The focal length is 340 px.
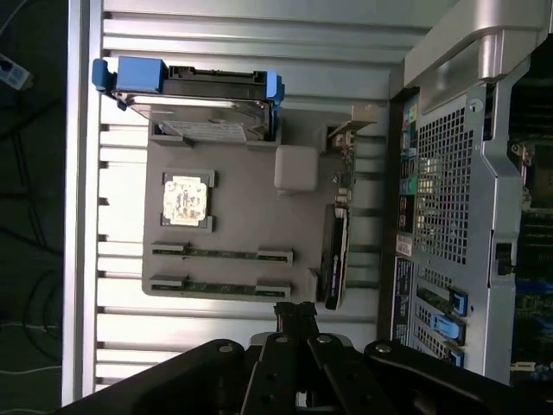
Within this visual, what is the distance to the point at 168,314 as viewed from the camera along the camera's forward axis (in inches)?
14.70

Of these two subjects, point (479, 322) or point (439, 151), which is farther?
point (439, 151)

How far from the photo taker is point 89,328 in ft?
1.223

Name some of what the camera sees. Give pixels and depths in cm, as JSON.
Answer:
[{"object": "dark card", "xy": [336, 251], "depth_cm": 29.2}, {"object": "square silver processor", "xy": [186, 197], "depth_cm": 34.7}, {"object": "hard drive", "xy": [203, 91], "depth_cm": 21.3}]

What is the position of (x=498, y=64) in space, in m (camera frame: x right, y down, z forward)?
(0.136, -0.090, 0.205)

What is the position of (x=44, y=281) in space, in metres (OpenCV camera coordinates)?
(-0.798, 0.240, 1.163)

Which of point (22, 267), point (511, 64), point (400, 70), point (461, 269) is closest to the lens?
point (511, 64)

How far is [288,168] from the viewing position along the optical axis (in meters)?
0.225

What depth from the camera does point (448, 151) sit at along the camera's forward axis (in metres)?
0.263

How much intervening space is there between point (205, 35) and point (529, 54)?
295 mm

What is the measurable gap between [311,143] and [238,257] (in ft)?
0.459

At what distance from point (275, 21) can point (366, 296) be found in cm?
31.5

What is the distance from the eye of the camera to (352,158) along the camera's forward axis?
0.951ft

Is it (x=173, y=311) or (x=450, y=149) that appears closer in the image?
(x=450, y=149)

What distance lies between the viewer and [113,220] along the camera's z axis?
1.212 ft

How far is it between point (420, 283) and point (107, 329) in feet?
1.101

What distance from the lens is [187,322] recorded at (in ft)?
1.225

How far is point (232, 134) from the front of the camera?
298 millimetres
